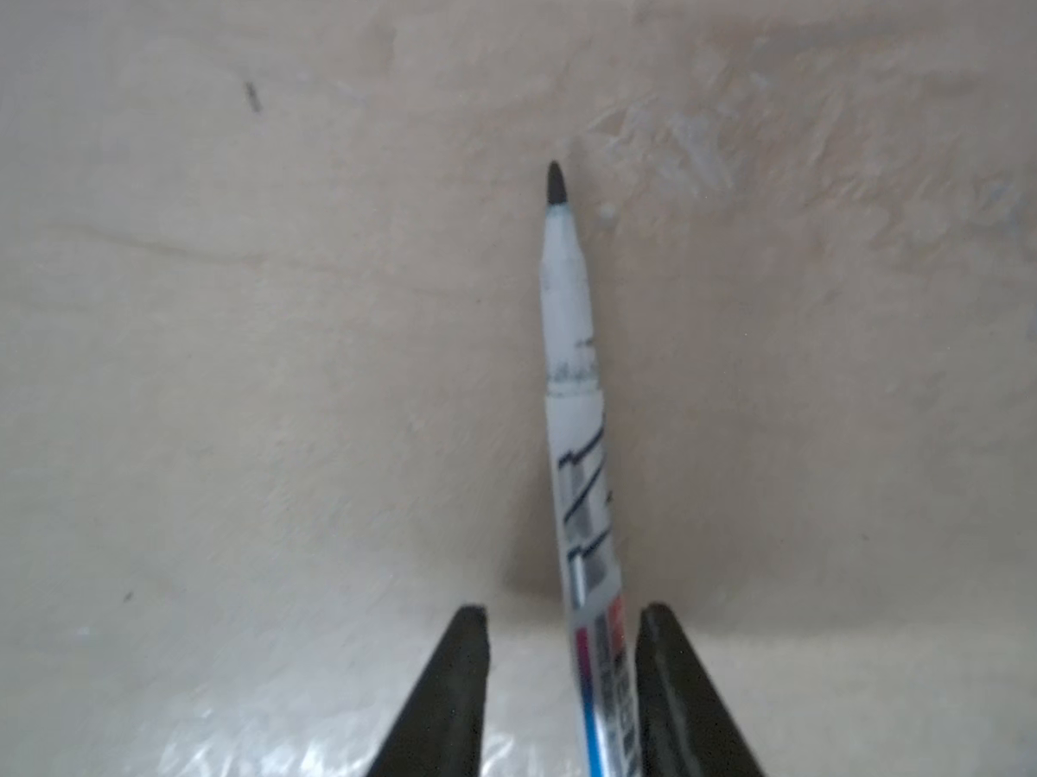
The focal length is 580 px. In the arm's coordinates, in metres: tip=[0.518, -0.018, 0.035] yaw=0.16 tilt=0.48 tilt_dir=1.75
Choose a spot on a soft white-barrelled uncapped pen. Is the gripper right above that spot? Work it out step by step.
Soft white-barrelled uncapped pen: pixel (575, 344)
Spot straight below the gripper: (566, 630)
Offset right in the image ~ 0.001 m
Offset up in the image ~ 0.046 m
Image right, in the arm's axes = (cos(yaw), sin(yaw)) = (cos(0.16), sin(0.16)) = (0.987, 0.159)
Image up, in the arm's axes = (-sin(yaw), cos(yaw)) = (-0.159, 0.987)
Move = offset right * image right + offset up * image up = 0.001 * (0.987, 0.159) + 0.046 * (-0.159, 0.987) = (-0.006, 0.046) m
Target = tip + move = (0.518, -0.018) + (-0.006, 0.046) = (0.512, 0.028) m
Length of the move = sqrt((-0.006)**2 + 0.046**2) = 0.046 m
Lined up (within 0.02 m)? 0.046 >= 0.02, so no
